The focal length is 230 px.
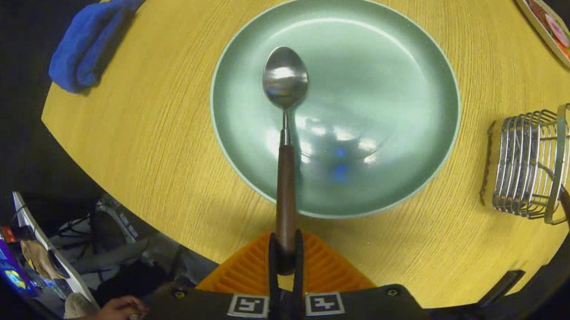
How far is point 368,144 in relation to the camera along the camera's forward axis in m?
0.178

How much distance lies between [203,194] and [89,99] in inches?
11.04

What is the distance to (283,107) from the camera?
0.594 feet

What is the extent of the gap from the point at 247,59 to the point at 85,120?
0.291 metres

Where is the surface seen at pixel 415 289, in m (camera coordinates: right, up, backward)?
(0.135, -0.157, -0.171)

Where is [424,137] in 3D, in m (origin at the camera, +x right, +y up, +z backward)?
(0.115, 0.019, -0.163)

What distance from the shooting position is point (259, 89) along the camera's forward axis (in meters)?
0.193

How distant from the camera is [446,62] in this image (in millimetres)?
138

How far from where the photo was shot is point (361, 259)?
182mm

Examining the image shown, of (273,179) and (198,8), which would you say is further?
(198,8)

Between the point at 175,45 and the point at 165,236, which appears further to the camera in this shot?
the point at 165,236

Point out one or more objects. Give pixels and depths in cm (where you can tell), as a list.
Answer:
- round pale green plate (387, 73): 17.3 cm
- patterned dish (547, 26)
- wire cutlery holder (534, 165)
- blue cloth (90, 41)
- spoon (285, 115): 17.8 cm

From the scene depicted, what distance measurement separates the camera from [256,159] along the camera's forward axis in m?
0.188

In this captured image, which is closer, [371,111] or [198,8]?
[371,111]

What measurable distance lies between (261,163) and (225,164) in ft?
0.129

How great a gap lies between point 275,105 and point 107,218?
1.590 meters

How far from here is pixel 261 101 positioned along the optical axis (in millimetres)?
193

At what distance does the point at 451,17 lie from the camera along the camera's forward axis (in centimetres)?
15.8
